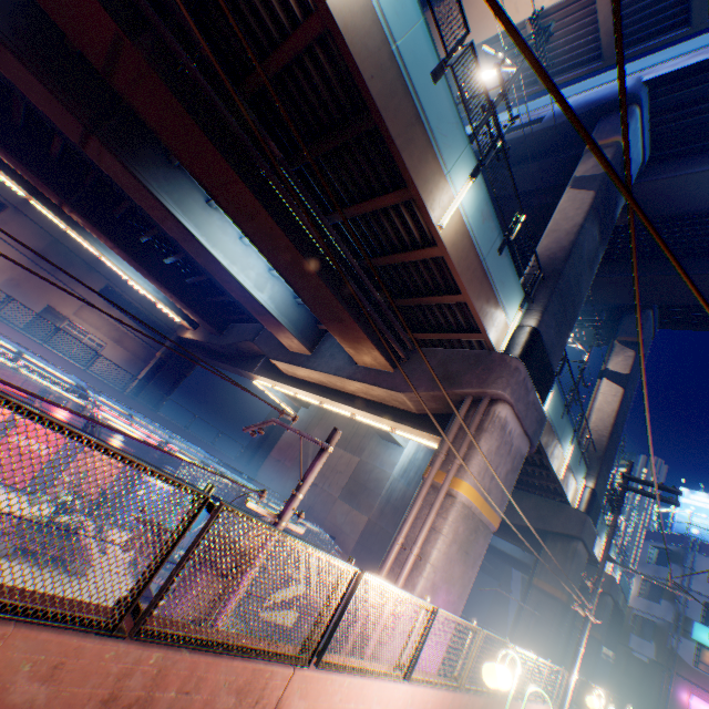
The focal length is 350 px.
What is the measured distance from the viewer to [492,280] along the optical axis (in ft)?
35.8

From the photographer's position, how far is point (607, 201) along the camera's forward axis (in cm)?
1545

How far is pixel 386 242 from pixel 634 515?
46290 mm

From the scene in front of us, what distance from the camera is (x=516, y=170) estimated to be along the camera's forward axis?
67.5 ft

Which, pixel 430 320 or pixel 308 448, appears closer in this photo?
pixel 430 320

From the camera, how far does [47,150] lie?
18.4m

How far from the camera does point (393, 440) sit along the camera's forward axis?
2342 cm

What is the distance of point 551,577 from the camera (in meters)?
18.6

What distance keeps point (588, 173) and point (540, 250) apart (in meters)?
4.92

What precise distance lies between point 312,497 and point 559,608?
50.7ft

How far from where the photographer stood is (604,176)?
14977 millimetres

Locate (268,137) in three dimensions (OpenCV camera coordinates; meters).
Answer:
(-2.13, -5.37, 8.80)

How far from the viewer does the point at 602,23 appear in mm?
15023

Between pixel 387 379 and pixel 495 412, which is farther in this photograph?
pixel 387 379

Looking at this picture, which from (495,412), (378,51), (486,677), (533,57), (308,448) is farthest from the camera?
(308,448)

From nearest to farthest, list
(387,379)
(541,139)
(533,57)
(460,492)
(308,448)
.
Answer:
(533,57)
(460,492)
(387,379)
(541,139)
(308,448)

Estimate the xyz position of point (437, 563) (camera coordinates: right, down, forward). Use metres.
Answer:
(2.18, 5.53, 9.38)

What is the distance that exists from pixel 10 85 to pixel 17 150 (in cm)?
378

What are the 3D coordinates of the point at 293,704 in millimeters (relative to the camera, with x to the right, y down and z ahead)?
(-730, 4148, 4207)

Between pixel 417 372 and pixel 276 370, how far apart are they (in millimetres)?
10973

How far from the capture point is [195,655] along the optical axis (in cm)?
331

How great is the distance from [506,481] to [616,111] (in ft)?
60.4
